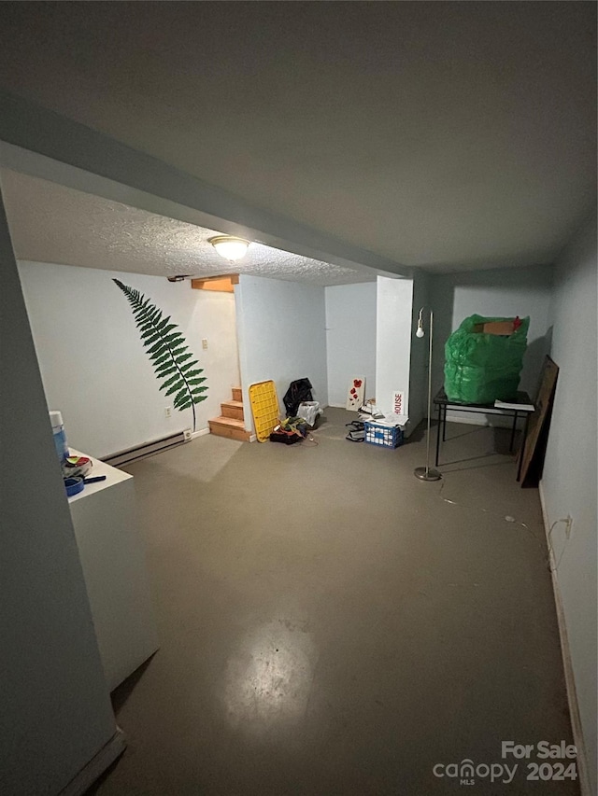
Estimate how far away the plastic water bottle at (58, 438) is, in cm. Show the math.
Opposite edges: (53, 410), (64, 464)
Physical span ≈ 24.1 cm
Apparent span = √((64 - 53)² + (464 - 410)²) = 55 px
Focal length ≈ 320 px
Distance = focal length × physical span / apparent span = 320 × 24.1 / 55 = 140.2 cm
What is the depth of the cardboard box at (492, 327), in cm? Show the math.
Opposite edges: (474, 329), (514, 326)
Physical span ≈ 37.7 cm
Apparent span = √((514 - 474)² + (329 - 326)²) = 40 px
Distance = focal length × physical span / apparent span = 320 × 37.7 / 40 = 301.6 cm
